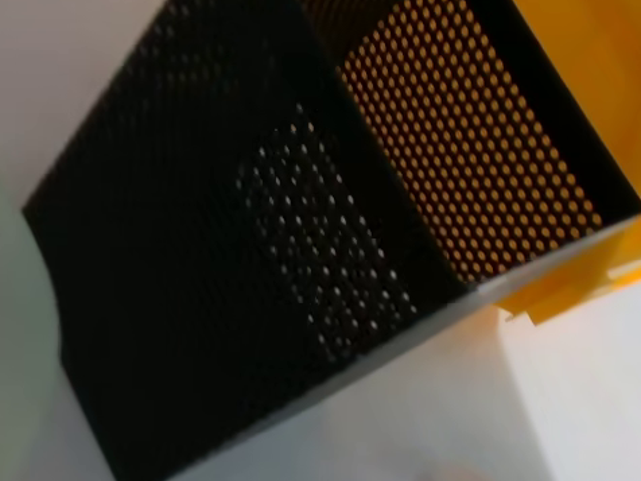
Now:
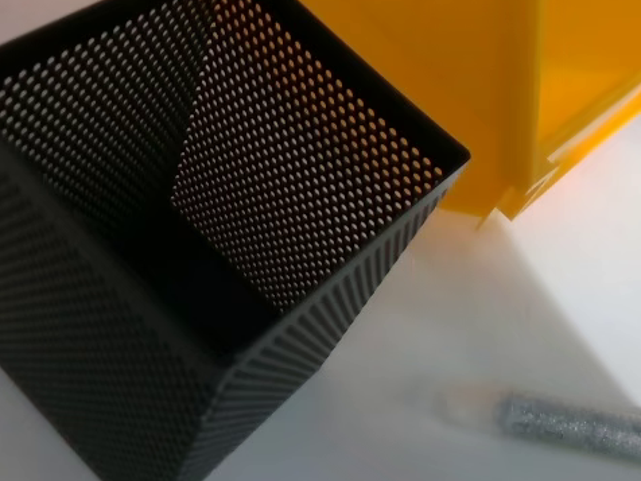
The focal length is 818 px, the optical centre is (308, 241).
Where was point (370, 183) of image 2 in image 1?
[504, 214]
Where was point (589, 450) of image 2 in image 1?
out of view
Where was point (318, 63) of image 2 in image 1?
[507, 76]
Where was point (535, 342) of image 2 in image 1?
[514, 456]
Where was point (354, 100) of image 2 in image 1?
[532, 123]
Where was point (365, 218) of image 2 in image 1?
[476, 249]
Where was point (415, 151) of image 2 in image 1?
[579, 192]
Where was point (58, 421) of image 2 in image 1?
[71, 350]
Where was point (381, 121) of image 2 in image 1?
[554, 153]
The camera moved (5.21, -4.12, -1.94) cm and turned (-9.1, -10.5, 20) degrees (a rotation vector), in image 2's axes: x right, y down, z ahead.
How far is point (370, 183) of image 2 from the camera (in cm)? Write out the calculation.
Same point in image 1: (504, 214)
Lens distortion: small
With the camera's turn undone = (504, 214) rotated by (9.1, 10.5, -20) degrees = (629, -21)
Disparity in x = 629 − 370 = 259 px
Pixels from centre = 629 − 308 = 321 px
Depth = (focal length × move right − pixels from centre × move ahead) ÷ disparity = (818 × 5.21 − 321 × (-1.94)) ÷ 259 = (4261.78 − (-622.74)) ÷ 259 = 4884.52 ÷ 259 = 18.9 cm
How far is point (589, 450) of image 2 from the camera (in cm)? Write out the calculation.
Same point in image 1: out of view, so can't triangulate
Depth by eye ≈ 25.7 cm
